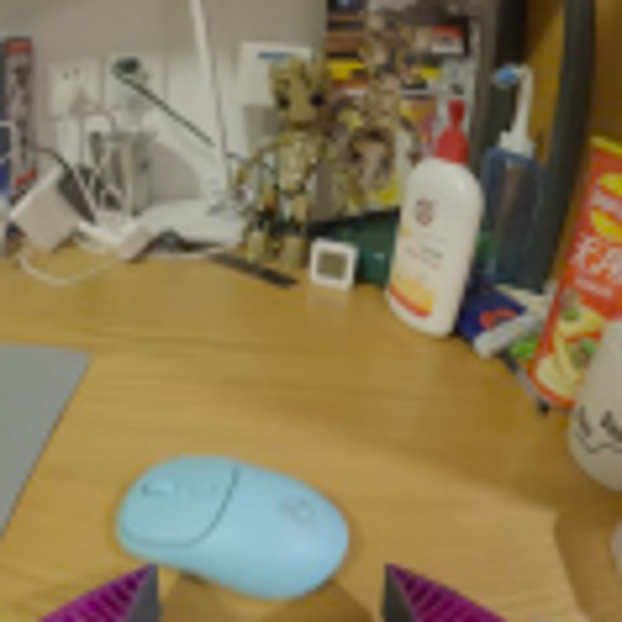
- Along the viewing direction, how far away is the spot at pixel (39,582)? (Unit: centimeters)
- ~16.2 centimeters
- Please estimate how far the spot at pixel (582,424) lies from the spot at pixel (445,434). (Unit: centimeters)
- ~10.1 centimeters
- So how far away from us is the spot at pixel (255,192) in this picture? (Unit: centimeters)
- ~55.1 centimeters
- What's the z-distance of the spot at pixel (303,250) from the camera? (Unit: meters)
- ~0.500 meters
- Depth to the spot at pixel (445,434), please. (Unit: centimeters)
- ~29.0 centimeters
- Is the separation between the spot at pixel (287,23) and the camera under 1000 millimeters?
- Yep
